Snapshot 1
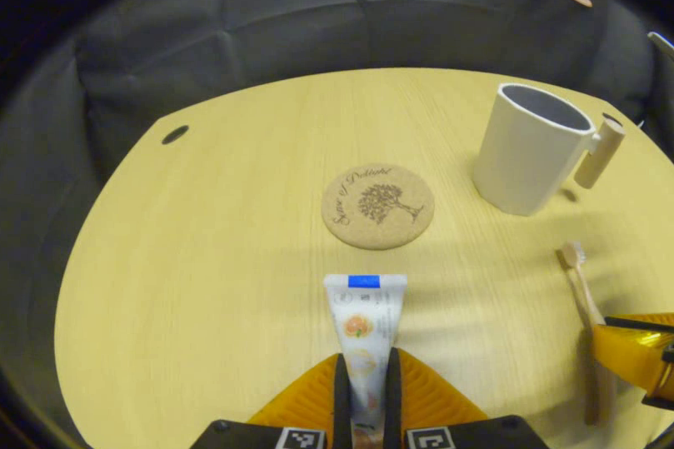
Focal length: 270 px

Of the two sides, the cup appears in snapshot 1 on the right.
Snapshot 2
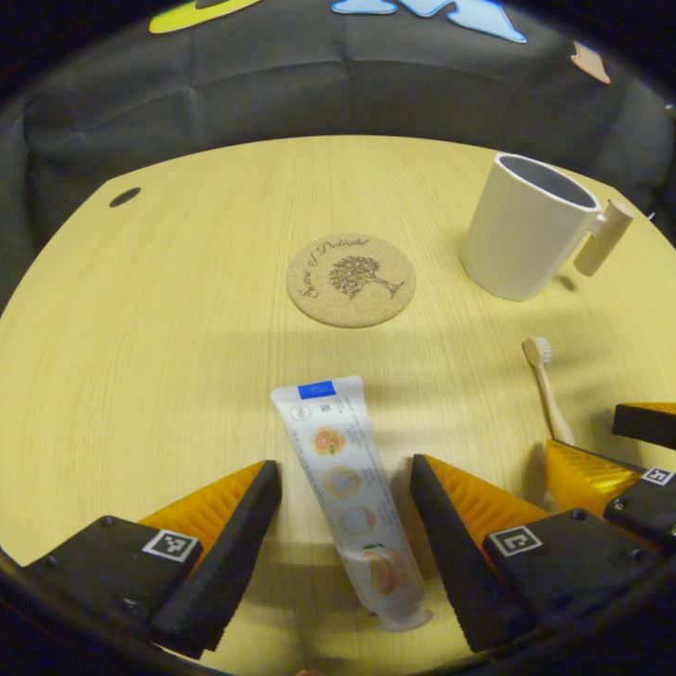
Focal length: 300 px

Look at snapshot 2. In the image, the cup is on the right.
